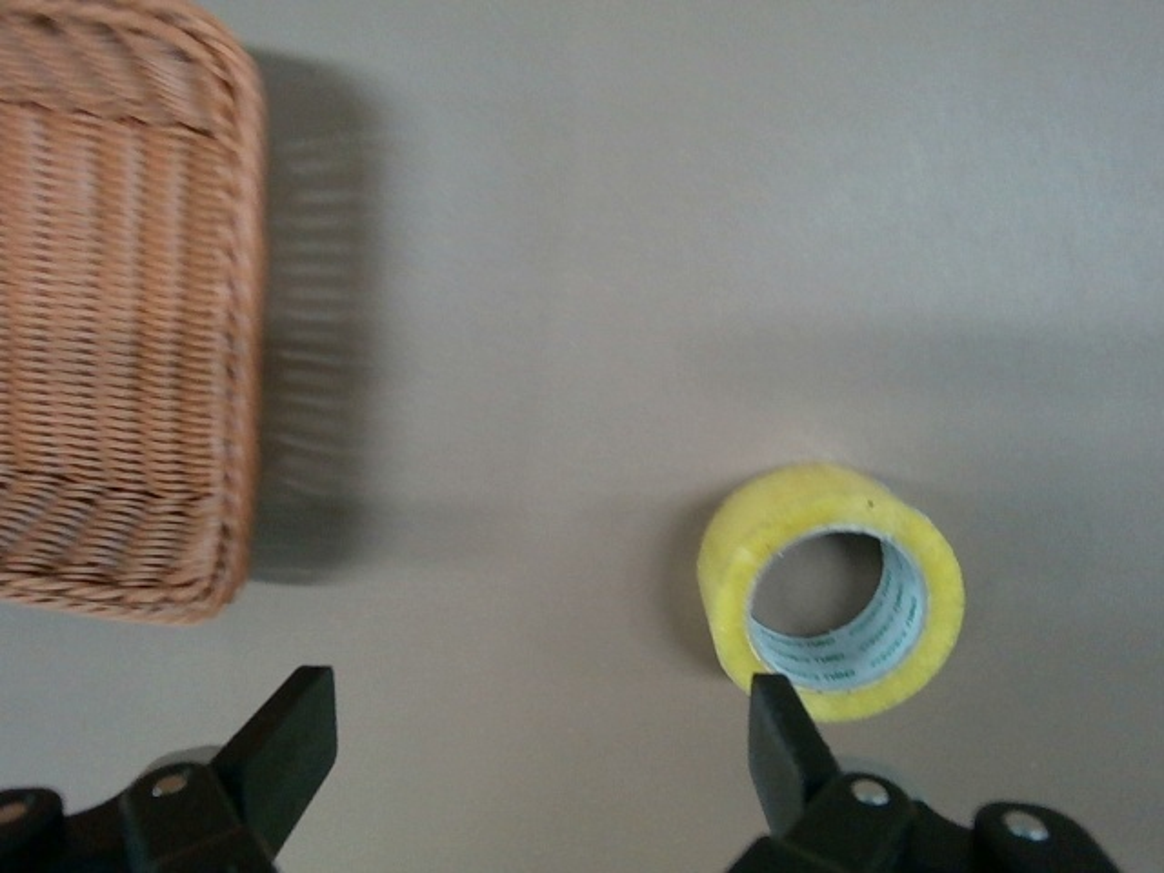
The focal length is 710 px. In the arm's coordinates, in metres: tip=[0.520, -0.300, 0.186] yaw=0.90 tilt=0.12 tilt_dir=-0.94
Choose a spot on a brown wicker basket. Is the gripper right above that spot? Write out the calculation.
Brown wicker basket: at (131, 99)
Where the gripper would land: (578, 496)
Error right in the picture ≈ -0.182 m
Error up in the picture ≈ 0.181 m
Picture right, in the arm's axes = (cos(yaw), sin(yaw)) = (cos(0.90), sin(0.90)) = (0.622, 0.783)
Picture up, in the arm's axes = (-sin(yaw), cos(yaw)) = (-0.783, 0.622)
Move = error right * picture right + error up * picture up = -0.182 * (0.622, 0.783) + 0.181 * (-0.783, 0.622) = (-0.255, -0.030) m
New position = tip + move = (0.520, -0.300) + (-0.255, -0.030) = (0.265, -0.330) m
Distance to move = sqrt((-0.255)^2 + (-0.030)^2) = 0.257 m
Lined up (within 0.02 m)? 0.257 >= 0.02, so no
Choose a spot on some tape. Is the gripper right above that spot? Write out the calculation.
Tape: at (855, 672)
Where the gripper would land: (578, 496)
Error right in the picture ≈ 0.129 m
Error up in the picture ≈ -0.077 m
Picture right, in the arm's axes = (cos(yaw), sin(yaw)) = (cos(0.90), sin(0.90)) = (0.622, 0.783)
Picture up, in the arm's axes = (-sin(yaw), cos(yaw)) = (-0.783, 0.622)
Move = error right * picture right + error up * picture up = 0.129 * (0.622, 0.783) + (-0.077) * (-0.783, 0.622) = (0.141, 0.053) m
New position = tip + move = (0.520, -0.300) + (0.141, 0.053) = (0.661, -0.247) m
Distance to move = sqrt(0.141^2 + 0.053^2) = 0.151 m
Lined up (within 0.02 m)? 0.151 >= 0.02, so no
